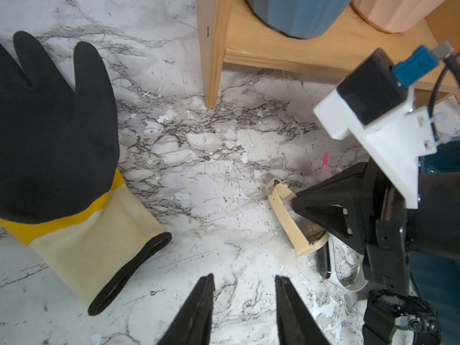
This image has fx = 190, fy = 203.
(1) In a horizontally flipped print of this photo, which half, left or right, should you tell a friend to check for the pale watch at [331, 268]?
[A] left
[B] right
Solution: A
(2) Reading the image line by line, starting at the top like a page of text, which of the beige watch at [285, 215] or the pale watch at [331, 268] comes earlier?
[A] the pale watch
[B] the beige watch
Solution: B
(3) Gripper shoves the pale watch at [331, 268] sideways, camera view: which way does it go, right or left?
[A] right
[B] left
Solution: A
